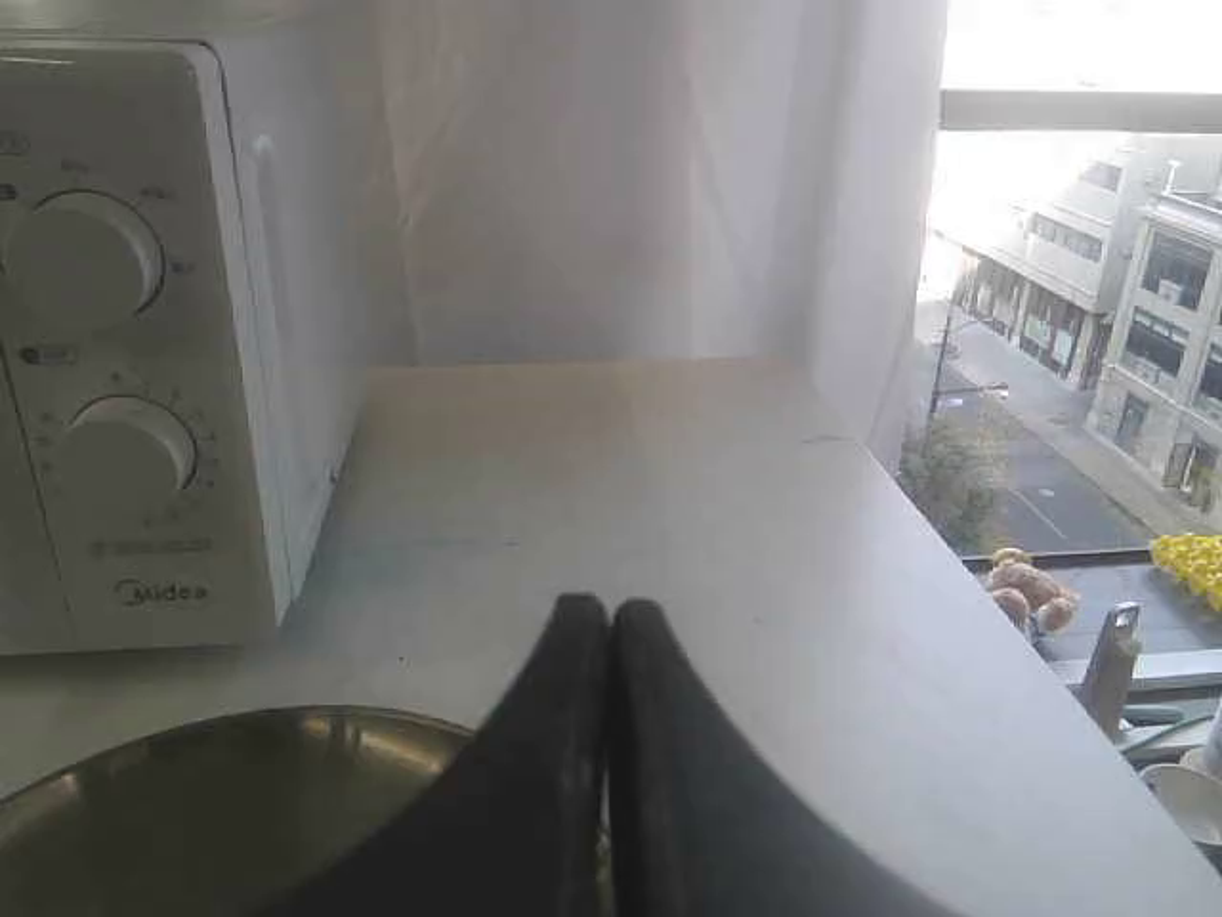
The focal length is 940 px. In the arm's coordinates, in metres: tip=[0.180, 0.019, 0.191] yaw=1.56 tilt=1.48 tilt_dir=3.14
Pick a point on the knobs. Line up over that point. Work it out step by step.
Knobs: at (79, 260)
Where the gripper would land: below the picture
Error right in the picture ≈ -0.180 m
Error up in the picture ≈ 0.227 m
Picture right, in the arm's axes = (cos(yaw), sin(yaw)) = (cos(1.56), sin(1.56)) = (0.011, 1.000)
Picture up, in the arm's axes = (-sin(yaw), cos(yaw)) = (-1.000, 0.011)
Move = error right × picture right + error up × picture up = -0.180 × (0.011, 1.000) + 0.227 × (-1.000, 0.011) = (-0.229, -0.178) m
Target = tip + move = (0.180, 0.019) + (-0.229, -0.178) = (-0.049, -0.159) m
Length of the move = √((-0.229)² + (-0.178)²) = 0.290 m
Lined up before the move (within 0.02 m)? 0.290 ≥ 0.02, so no
